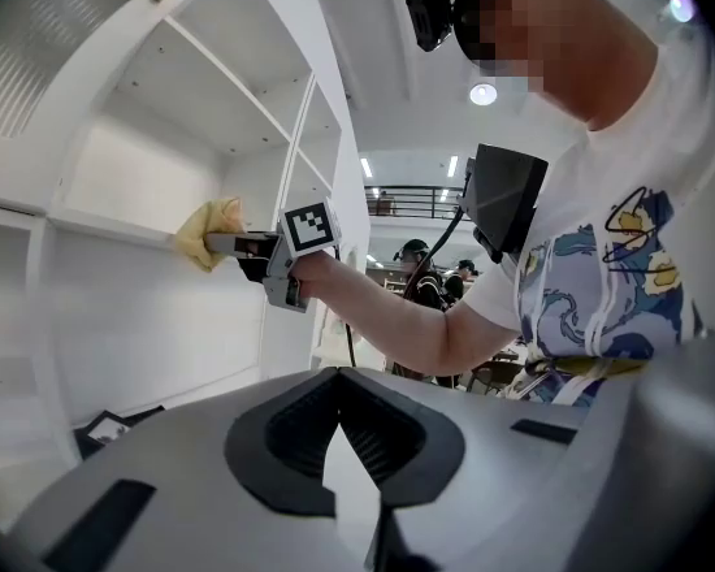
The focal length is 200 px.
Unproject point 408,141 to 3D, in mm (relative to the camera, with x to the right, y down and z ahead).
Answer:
(1314, -3496, 4020)

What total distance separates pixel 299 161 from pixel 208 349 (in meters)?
0.653

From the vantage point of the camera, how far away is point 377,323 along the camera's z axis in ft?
0.952

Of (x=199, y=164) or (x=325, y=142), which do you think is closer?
(x=199, y=164)

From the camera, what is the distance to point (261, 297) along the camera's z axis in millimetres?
748

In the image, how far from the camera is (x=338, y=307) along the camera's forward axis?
29.2 cm

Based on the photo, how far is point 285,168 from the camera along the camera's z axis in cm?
41.8

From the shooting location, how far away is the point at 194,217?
0.212 m

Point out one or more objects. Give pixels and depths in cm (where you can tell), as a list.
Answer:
- shelf lip (96, 226)
- cloth (195, 239): 21.6 cm

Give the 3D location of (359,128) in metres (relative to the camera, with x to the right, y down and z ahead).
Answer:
(0.113, -3.858, 3.965)

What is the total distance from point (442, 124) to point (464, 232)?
8.311ft

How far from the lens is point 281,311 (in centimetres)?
74.6

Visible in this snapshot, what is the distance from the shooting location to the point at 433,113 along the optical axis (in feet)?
10.843

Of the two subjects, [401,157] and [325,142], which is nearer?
[325,142]

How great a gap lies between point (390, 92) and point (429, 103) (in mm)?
870

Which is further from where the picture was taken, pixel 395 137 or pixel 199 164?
pixel 395 137

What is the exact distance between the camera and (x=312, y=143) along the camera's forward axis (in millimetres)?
711

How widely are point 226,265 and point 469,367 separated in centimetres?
69.7
